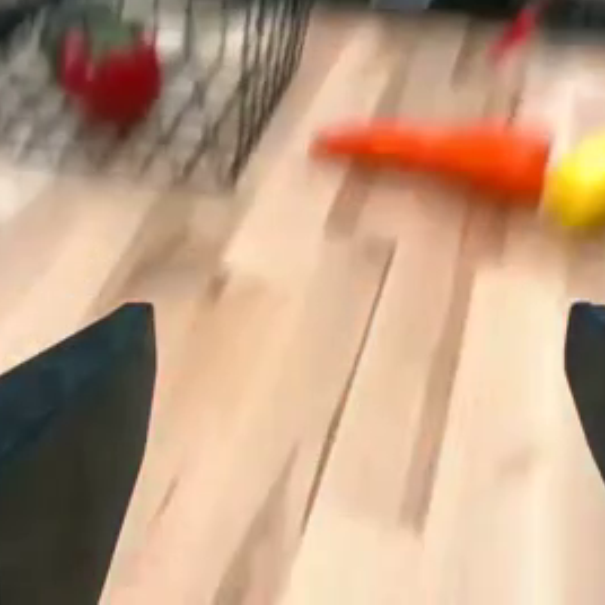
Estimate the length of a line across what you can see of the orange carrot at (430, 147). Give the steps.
Physical size ≈ 13.0 cm
Edge pixels: (332, 130), (546, 168)
Size in pixels = √((546 - 332)² + (168 - 130)²) = 217 px
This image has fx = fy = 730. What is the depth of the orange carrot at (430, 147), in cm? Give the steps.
Depth = focal length × physical size / size in pixels = 730 × 13.0 / 217 = 43.7 cm
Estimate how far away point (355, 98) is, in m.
0.520
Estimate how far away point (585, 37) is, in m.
0.583
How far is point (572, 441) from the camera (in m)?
0.304
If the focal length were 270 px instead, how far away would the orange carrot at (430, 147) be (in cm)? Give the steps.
Depth = focal length × physical size / size in pixels = 270 × 13.0 / 217 = 16.2 cm
